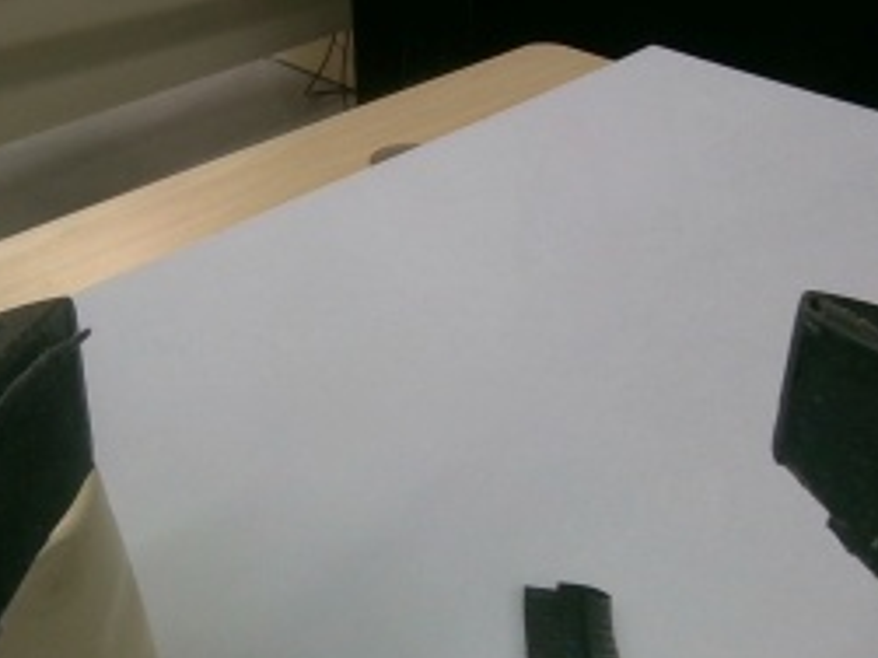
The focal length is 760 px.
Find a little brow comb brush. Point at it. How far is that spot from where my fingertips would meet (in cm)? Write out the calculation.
Where the fingertips would meet: pixel (422, 326), depth ≈ 11.4 cm
Little brow comb brush: pixel (571, 621), depth ≈ 21.2 cm
Forward = object depth − fingertip depth = 21.2 − 11.4 = 9.8 cm
Right of the fingertips ≈ 5.0 cm
Down from the fingertips ≈ 8.9 cm
Straight-line distance = √(forward² + right² + down²) = √(9.8² + 5.0² + 8.9²) = 14.2 cm
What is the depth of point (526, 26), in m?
1.36
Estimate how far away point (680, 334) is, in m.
0.32
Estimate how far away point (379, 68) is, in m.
1.45
